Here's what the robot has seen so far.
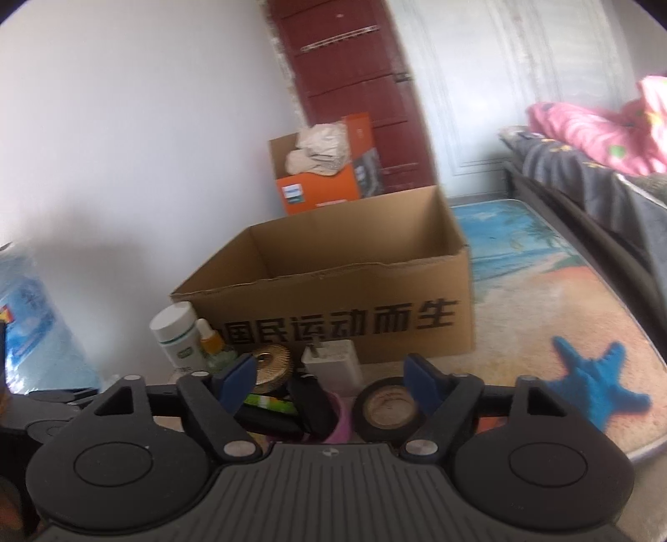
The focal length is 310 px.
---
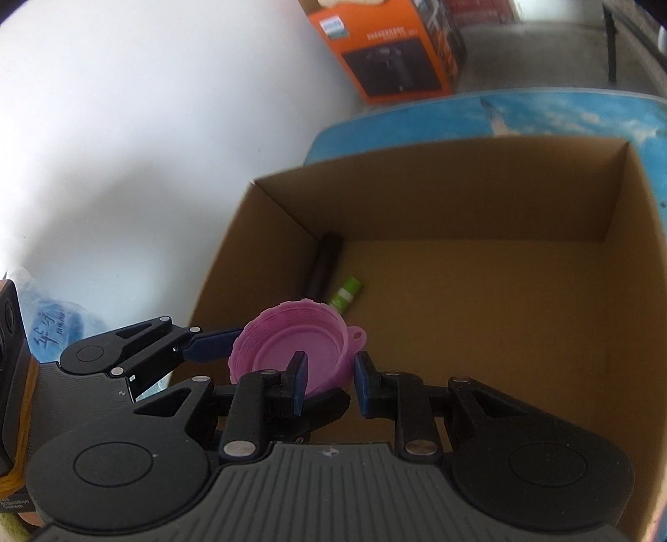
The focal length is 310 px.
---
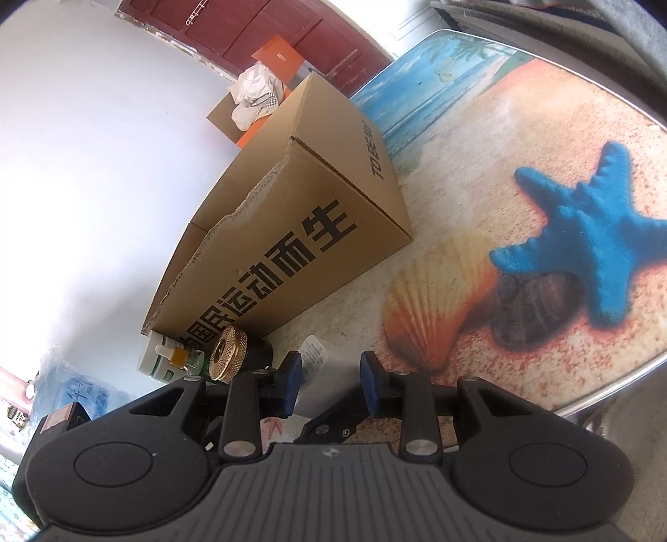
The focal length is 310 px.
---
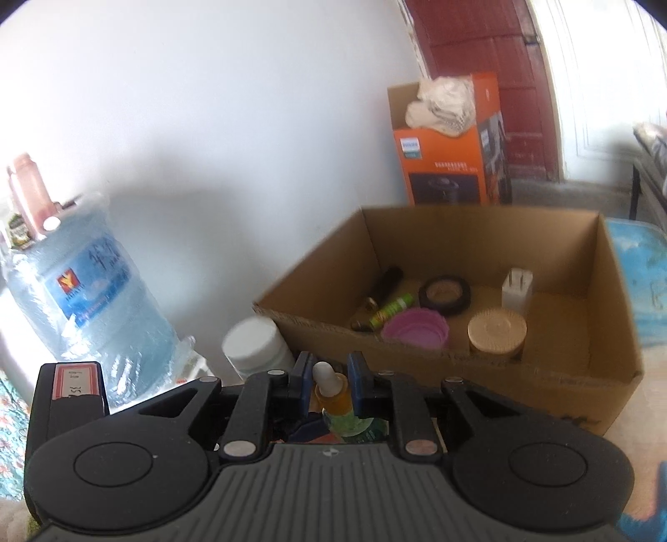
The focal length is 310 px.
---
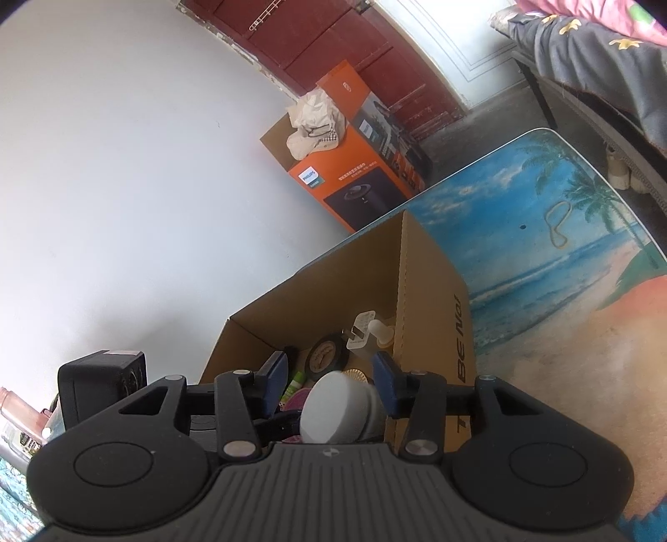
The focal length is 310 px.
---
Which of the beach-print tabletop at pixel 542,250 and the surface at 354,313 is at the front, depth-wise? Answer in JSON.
{"result": "beach-print tabletop at pixel 542,250"}
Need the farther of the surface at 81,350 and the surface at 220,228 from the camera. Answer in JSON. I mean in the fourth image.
{"result": "surface at 220,228"}
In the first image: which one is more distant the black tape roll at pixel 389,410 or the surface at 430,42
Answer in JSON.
{"result": "surface at 430,42"}
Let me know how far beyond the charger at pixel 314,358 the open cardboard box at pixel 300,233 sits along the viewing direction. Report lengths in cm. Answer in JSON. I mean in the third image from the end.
{"result_cm": 6.6}
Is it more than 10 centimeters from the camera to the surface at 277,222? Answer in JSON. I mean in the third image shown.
{"result": true}
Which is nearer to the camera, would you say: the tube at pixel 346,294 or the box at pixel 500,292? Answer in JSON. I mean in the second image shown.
{"result": "box"}
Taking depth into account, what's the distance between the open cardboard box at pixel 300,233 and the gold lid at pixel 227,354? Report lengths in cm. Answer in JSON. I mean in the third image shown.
{"result_cm": 13.2}
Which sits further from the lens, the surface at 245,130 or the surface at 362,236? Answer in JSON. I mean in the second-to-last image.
{"result": "surface at 245,130"}
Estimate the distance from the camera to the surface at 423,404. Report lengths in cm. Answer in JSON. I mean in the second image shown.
{"result_cm": 7.7}
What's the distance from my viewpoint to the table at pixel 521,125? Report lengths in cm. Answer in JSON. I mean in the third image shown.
{"result_cm": 17.5}
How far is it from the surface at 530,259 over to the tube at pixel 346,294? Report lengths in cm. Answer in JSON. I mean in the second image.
{"result_cm": 16.3}
